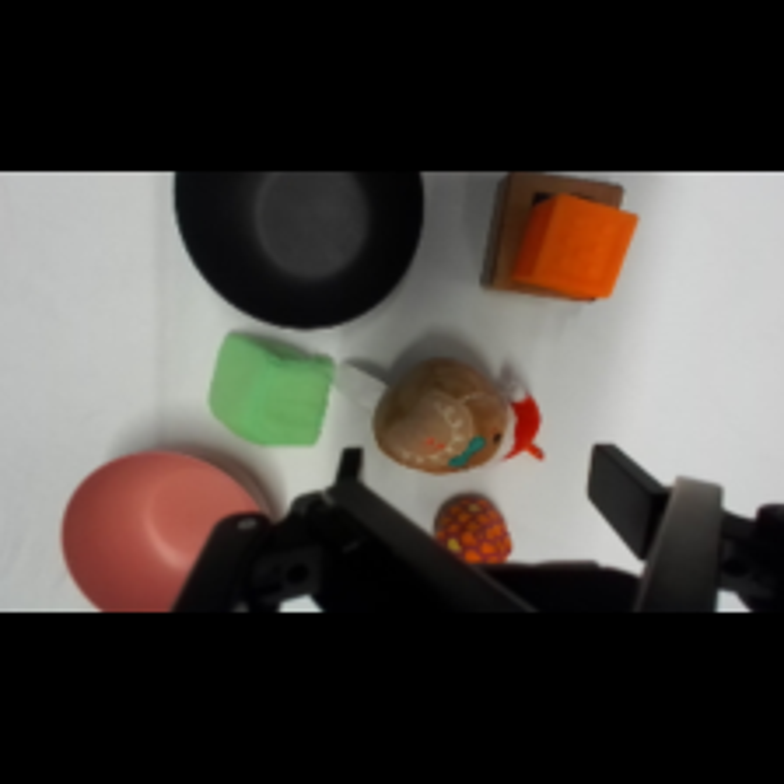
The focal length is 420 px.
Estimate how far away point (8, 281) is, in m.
0.36
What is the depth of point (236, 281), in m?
0.33
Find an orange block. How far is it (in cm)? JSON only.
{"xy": [568, 243], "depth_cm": 28.3}
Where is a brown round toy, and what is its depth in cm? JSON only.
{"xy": [442, 418], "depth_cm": 31.3}
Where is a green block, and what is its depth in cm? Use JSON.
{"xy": [271, 390], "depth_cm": 34.3}
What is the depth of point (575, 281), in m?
0.29
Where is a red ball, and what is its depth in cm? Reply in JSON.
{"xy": [474, 526], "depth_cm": 37.0}
